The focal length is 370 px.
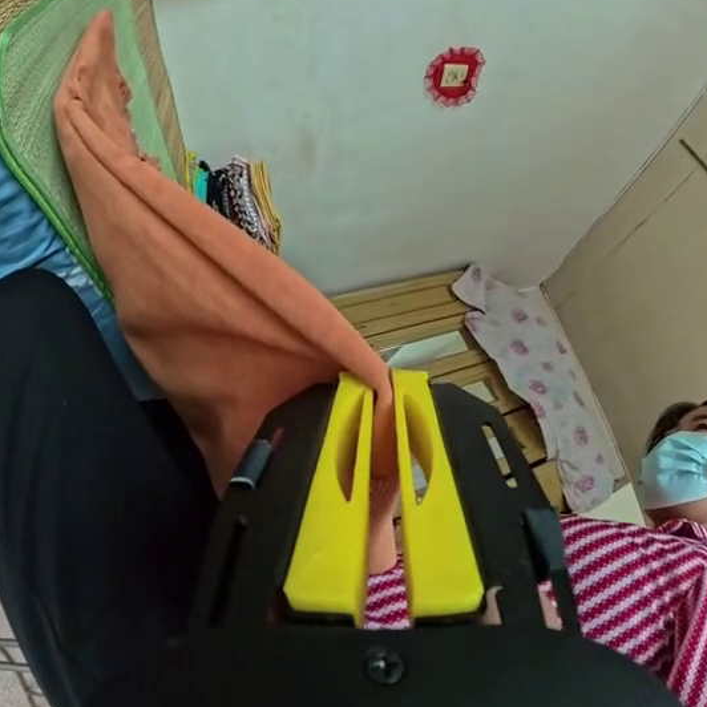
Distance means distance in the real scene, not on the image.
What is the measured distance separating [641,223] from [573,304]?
42.96 inches

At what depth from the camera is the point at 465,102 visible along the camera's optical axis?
1.628 meters

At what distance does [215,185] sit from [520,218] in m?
2.258

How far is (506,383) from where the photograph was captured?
262.2cm

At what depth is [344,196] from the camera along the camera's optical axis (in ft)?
6.783

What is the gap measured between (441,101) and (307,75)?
0.688 m

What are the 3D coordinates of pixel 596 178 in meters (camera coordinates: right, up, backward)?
(1.843, 1.405, -2.338)

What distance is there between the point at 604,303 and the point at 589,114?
181.3 cm

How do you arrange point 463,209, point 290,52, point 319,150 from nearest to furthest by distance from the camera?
1. point 290,52
2. point 319,150
3. point 463,209

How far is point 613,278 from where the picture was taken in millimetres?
2819

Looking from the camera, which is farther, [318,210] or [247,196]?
[318,210]

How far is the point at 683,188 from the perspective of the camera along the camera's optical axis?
1.997 m

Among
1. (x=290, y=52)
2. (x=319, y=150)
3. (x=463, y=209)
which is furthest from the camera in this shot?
(x=463, y=209)

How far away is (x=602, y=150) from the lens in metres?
2.070

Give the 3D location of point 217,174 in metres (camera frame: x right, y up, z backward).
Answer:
(-0.603, 0.783, -1.485)

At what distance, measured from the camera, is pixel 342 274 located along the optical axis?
2.781m

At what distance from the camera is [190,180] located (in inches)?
55.78

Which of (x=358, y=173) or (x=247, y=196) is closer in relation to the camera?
(x=247, y=196)

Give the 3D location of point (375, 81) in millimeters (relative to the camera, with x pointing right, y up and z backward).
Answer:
(73, 1232, -1439)

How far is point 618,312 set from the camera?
2.813m

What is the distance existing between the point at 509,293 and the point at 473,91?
1868mm

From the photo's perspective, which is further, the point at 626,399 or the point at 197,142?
the point at 626,399

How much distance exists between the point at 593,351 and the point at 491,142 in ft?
7.644
